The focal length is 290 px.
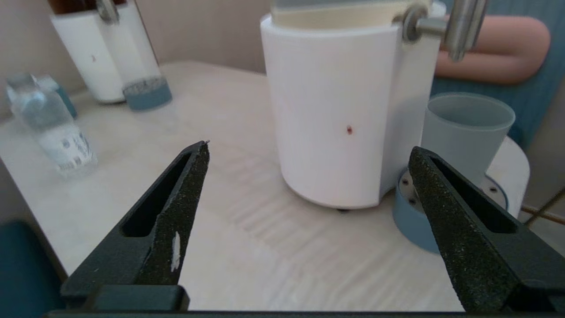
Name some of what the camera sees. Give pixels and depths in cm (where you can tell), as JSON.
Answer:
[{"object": "clear bottle", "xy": [49, 128]}, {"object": "grey-blue cup", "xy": [468, 132], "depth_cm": 27.8}, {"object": "big white-based dispenser", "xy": [335, 123], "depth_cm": 34.4}]

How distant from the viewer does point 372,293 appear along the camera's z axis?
1.027 ft

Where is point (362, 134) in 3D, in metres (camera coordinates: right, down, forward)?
(0.094, -0.034, 0.343)

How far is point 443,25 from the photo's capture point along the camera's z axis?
0.269 metres

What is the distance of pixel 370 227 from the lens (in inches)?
15.37

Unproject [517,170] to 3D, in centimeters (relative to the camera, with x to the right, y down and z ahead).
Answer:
(36.6, 1.2, 44.2)

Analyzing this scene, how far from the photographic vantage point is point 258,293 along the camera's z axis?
1.074ft

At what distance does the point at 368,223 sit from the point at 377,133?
13.3 centimetres

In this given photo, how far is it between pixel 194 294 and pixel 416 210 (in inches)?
10.97

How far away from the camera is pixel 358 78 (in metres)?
0.309

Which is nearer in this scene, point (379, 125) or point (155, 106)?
point (379, 125)

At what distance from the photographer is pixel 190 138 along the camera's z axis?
2.069 feet

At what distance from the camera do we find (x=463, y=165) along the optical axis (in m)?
0.297

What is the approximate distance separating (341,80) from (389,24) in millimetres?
70

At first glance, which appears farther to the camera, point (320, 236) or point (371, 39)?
point (320, 236)

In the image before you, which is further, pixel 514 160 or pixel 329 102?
pixel 514 160

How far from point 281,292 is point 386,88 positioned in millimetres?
255

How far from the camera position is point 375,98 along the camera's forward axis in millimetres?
317
